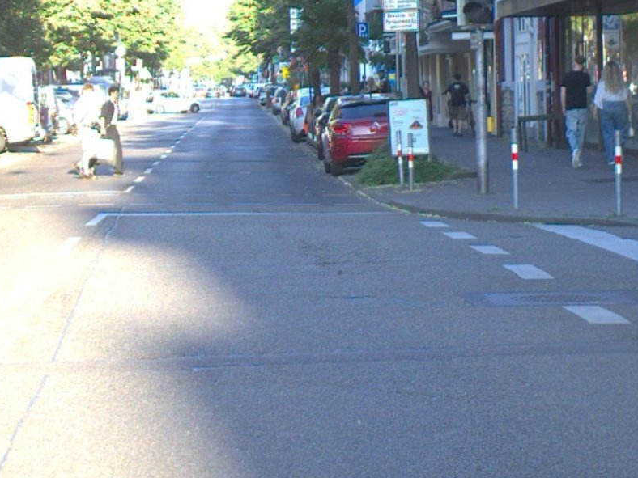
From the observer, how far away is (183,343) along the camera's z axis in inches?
638

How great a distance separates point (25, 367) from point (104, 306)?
4113 mm

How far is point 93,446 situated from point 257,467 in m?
0.91

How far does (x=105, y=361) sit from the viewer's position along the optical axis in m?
15.3

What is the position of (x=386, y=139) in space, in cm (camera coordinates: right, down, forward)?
(127, -185, 5182)

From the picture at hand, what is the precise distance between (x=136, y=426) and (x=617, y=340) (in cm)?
462

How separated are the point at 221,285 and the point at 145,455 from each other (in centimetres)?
920

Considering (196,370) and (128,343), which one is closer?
(196,370)

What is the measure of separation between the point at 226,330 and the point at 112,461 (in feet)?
19.3

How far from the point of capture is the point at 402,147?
46.6m

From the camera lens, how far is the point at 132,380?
46.6 ft

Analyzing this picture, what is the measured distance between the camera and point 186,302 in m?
19.1

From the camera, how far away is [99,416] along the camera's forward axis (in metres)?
12.6

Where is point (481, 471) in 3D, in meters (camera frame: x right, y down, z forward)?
(0.63, 0.90, 10.92)

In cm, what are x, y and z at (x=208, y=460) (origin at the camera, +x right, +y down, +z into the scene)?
(-45, 89, 1122)

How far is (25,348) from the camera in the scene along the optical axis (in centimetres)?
1571

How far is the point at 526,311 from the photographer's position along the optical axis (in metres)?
18.3

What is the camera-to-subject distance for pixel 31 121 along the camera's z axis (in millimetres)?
75281

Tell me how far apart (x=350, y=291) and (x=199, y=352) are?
4636 millimetres
